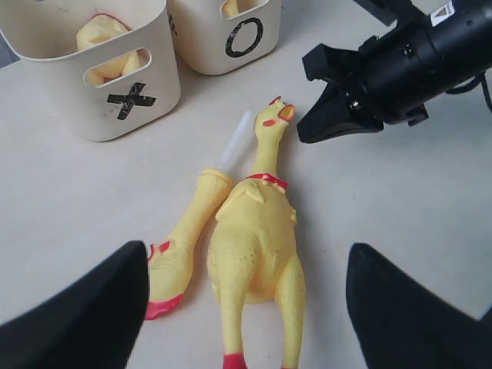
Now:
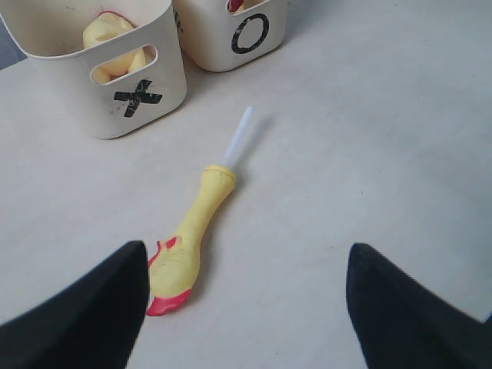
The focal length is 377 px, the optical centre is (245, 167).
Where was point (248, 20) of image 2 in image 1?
[242, 24]
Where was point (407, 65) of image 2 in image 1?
hidden
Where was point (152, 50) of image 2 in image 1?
[146, 53]
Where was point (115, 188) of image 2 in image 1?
[108, 191]
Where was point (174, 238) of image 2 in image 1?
[168, 242]
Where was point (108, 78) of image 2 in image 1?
[102, 81]
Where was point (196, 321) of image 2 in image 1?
[188, 325]
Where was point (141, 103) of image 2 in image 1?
[134, 106]
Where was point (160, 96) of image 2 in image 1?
[153, 99]
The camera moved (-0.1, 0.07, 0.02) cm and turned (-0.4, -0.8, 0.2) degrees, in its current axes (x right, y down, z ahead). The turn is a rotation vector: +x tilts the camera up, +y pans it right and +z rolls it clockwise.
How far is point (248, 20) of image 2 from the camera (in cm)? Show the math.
Match in image 1: (242, 24)
Lens distortion: small
Without the rotation = (242, 24) rotated by (0.4, 0.8, -0.2) degrees = (247, 21)
Disparity in x = 247 - 248 = -1 px, too small to triangulate
Estimated depth ≈ 52.1 cm
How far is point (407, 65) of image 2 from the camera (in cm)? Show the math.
Match in image 1: hidden, so can't triangulate
Estimated depth ≈ 56.1 cm
